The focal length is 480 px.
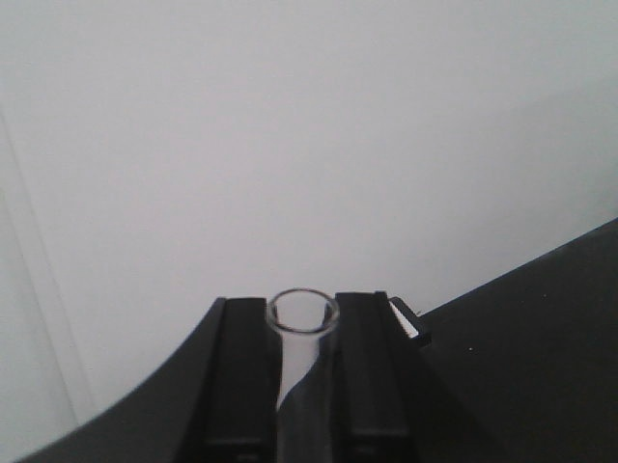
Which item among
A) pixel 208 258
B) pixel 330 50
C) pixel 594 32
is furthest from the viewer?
pixel 594 32

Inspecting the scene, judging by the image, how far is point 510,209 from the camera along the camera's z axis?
1104 millimetres

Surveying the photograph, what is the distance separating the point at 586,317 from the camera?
0.888 m

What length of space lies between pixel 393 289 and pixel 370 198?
195 mm

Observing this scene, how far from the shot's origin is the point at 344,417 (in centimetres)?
8.1

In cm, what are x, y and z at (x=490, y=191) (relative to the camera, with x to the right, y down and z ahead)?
(42.2, -4.4, 106.2)

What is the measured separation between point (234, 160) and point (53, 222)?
0.875 ft

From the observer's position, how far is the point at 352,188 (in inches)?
34.18

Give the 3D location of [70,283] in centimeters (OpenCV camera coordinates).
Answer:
(-30.7, 9.7, 64.5)

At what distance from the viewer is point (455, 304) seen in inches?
40.25

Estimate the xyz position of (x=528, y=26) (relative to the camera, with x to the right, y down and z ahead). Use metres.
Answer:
(0.506, -0.410, 1.063)

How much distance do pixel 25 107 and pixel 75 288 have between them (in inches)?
9.57

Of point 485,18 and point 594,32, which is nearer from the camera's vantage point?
point 485,18

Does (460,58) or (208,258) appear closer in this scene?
(208,258)

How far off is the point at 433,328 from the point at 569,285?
328 mm

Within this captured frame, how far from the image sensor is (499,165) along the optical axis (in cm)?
106.7

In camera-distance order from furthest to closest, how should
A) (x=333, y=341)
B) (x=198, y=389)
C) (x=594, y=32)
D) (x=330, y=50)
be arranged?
1. (x=594, y=32)
2. (x=330, y=50)
3. (x=333, y=341)
4. (x=198, y=389)

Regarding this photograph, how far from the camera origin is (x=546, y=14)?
3.574 feet

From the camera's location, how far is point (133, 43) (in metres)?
0.652

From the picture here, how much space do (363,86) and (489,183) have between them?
0.400 metres

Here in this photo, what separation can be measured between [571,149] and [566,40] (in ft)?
0.860

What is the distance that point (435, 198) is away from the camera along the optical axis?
976mm

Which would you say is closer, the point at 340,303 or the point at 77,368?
the point at 340,303
